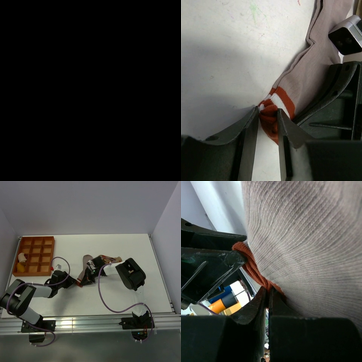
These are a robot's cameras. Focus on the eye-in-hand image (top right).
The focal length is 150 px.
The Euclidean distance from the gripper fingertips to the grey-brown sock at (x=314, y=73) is 9.2 cm.
